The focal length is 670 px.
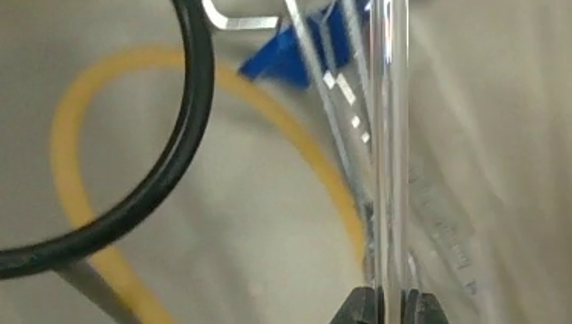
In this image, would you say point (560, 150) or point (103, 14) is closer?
point (560, 150)

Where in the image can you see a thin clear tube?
[387, 89]

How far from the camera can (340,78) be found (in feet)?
0.748

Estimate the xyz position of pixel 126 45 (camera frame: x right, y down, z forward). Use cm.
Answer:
(-5.7, -4.2, 26.6)

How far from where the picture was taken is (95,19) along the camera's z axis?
26.6cm

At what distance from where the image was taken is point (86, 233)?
0.440ft

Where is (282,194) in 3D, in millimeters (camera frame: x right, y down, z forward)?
(-1, 13, 263)

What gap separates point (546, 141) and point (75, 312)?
175 millimetres

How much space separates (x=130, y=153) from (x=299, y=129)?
2.49 inches

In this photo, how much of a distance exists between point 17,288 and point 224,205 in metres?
0.076

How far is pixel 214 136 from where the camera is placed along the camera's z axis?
265 mm

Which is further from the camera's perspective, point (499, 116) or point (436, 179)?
point (436, 179)

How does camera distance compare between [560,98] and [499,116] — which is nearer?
[560,98]

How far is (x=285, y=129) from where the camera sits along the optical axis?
24.8cm

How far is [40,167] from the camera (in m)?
0.260

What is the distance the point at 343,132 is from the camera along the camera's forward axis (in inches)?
9.68

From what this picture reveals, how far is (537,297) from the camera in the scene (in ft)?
0.768

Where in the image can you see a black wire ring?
(196, 74)

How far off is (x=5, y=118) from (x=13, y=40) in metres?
0.028
